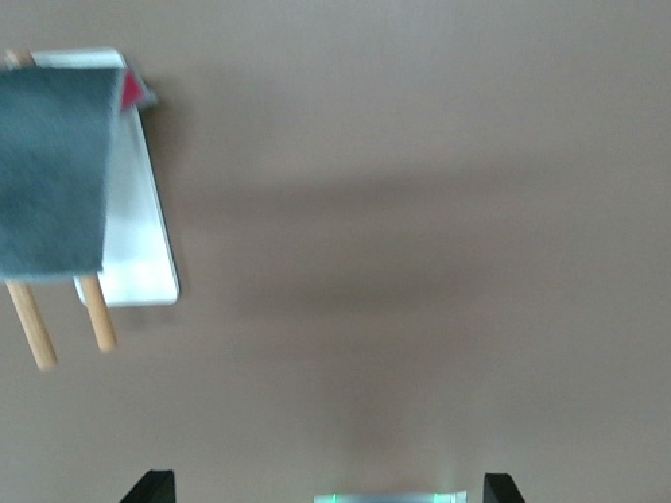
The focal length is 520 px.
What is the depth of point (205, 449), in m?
0.628
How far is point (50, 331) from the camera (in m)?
0.567
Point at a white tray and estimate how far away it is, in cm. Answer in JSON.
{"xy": [138, 278], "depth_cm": 53.4}
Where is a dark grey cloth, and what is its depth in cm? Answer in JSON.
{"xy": [24, 134], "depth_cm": 36.5}
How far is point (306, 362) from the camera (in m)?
0.572
